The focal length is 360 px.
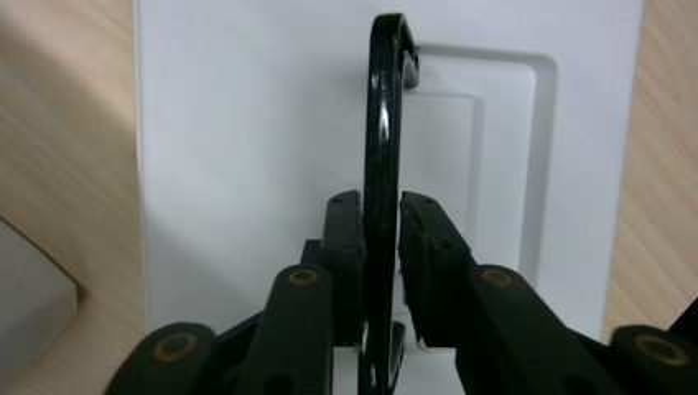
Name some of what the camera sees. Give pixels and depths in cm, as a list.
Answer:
- thin black handle [381, 124]: 8.0 cm
- white lid [247, 124]: 11.8 cm

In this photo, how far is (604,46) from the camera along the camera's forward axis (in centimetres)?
13.4

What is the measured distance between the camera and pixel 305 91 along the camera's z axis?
0.120 meters

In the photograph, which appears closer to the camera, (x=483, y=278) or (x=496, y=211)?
(x=483, y=278)

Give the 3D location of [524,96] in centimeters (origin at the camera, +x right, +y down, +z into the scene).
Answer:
(6.7, -3.9, 13.7)

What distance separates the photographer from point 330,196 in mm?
123

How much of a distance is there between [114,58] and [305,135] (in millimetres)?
78

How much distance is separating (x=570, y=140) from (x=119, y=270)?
0.182 meters

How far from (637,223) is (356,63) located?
16.1 centimetres

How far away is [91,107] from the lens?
0.131 metres

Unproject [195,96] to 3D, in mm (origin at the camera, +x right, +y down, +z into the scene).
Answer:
(-49, -33, 115)

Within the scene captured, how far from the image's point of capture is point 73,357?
0.141 m

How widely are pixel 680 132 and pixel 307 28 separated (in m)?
0.184

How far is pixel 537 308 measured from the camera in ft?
0.203

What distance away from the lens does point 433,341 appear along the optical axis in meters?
0.078

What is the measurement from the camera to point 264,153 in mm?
119

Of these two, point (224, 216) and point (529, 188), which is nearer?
point (224, 216)

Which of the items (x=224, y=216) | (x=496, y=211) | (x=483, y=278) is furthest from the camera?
(x=496, y=211)
